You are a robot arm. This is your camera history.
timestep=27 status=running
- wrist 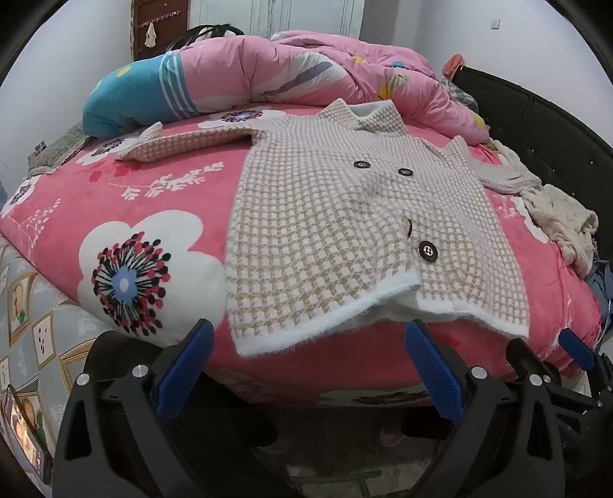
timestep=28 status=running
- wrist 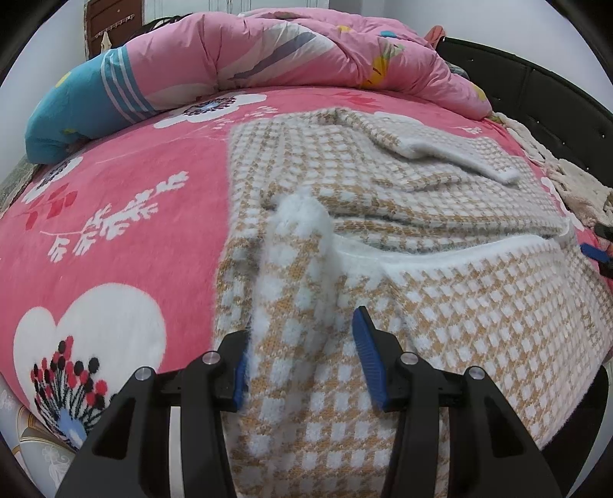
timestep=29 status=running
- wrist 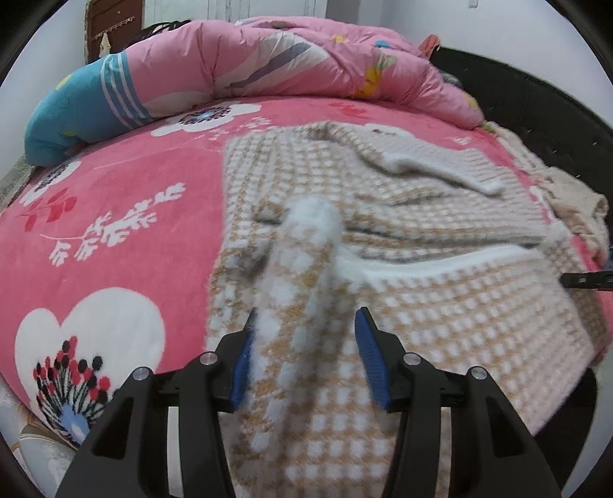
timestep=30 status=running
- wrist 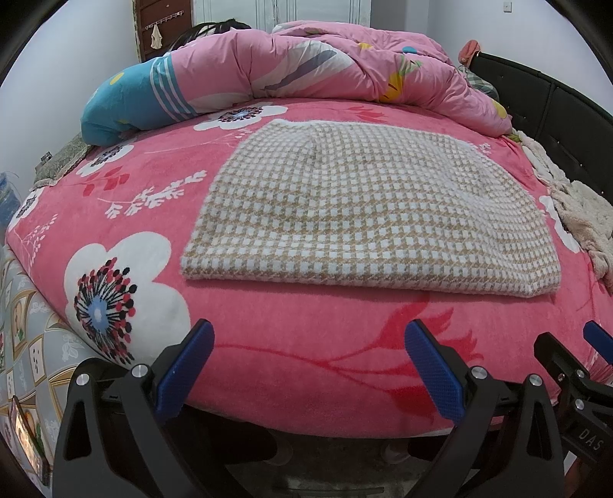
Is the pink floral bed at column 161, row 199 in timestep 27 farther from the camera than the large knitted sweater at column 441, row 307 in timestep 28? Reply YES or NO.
YES
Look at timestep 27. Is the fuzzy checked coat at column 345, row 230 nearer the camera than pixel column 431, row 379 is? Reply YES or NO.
NO
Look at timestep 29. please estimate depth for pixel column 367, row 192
About 183 mm
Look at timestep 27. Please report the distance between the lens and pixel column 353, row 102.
About 668 mm
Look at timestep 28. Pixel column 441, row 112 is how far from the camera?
About 501 mm
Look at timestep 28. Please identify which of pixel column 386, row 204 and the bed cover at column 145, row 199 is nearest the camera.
Pixel column 386, row 204
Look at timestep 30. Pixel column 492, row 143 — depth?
About 504 mm
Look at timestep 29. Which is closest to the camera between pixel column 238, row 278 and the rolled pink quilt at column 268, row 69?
Pixel column 238, row 278
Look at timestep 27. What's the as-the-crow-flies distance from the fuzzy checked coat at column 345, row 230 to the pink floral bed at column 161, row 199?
About 268 mm
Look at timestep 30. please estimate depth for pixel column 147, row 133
About 542 mm
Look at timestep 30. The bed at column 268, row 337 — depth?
About 180 mm
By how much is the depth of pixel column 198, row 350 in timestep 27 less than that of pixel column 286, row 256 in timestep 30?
109 mm
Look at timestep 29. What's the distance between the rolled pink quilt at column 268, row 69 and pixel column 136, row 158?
About 420 mm
